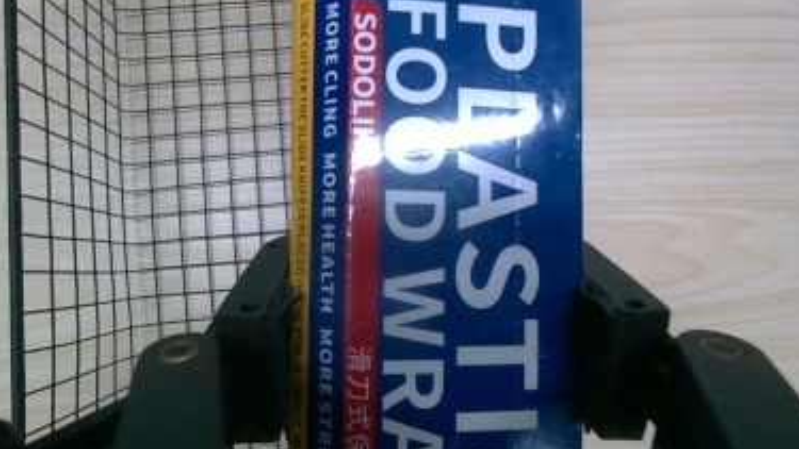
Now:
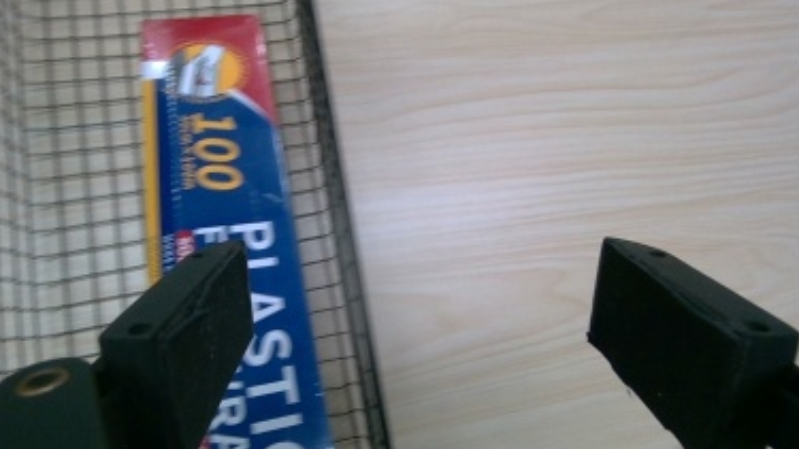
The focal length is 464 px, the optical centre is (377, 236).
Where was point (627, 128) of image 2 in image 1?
[779, 67]
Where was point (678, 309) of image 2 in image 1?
on the gripper
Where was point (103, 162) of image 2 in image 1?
[191, 71]
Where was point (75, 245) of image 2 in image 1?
[162, 156]
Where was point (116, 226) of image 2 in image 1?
[201, 139]
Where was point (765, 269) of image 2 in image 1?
out of view
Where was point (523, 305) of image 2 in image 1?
[626, 260]
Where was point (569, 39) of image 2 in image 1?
out of view
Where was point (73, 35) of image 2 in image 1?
out of view
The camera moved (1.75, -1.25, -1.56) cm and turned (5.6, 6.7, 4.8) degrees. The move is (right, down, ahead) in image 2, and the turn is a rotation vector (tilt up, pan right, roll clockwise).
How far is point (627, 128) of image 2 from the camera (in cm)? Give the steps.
Same point in image 1: (779, 67)
Lens distortion: small
With the camera's turn undone = (779, 67) rotated by (-5.6, -6.7, -4.8) degrees = (671, 102)
Parallax in x = 671 - 627 = 44 px
Pixels from centre = 671 - 377 = 294 px
Depth = (focal length · move right - pixels from centre · move ahead) / parallax = (464 · 1.75 - 294 · (-1.56)) / 44 = (812 - (-458.64)) / 44 = 1270.64 / 44 = 28.9 cm
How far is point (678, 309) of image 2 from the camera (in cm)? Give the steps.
Same point in image 1: it moves with the camera, so can't triangulate
Depth ≈ 7.4 cm
